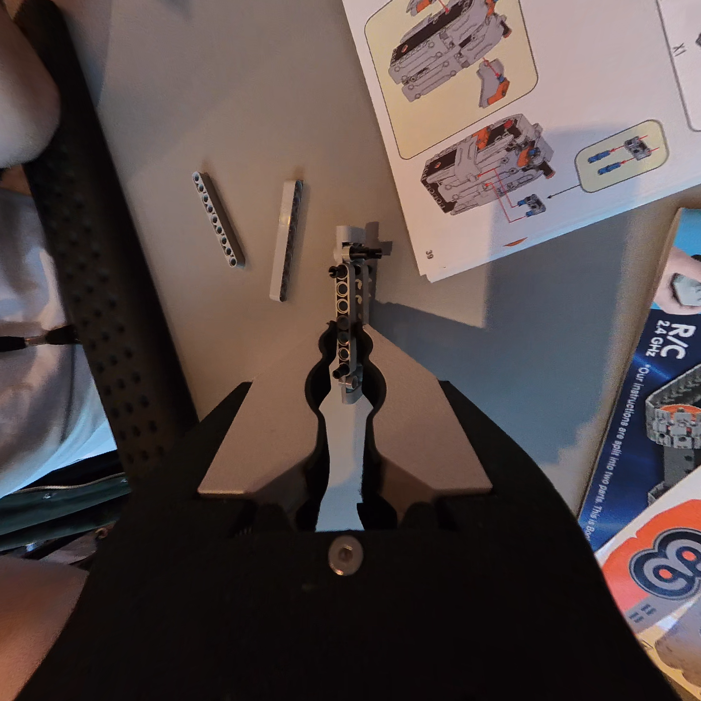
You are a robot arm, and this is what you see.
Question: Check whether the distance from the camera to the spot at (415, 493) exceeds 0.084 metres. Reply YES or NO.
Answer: NO.

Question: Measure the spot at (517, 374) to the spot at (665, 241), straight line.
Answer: About 0.072 metres.

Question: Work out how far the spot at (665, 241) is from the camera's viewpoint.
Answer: About 0.111 metres.

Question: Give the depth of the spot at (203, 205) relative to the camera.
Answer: About 0.201 metres.

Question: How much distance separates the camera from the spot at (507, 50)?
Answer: About 0.122 metres.

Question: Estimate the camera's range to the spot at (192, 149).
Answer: About 0.208 metres.

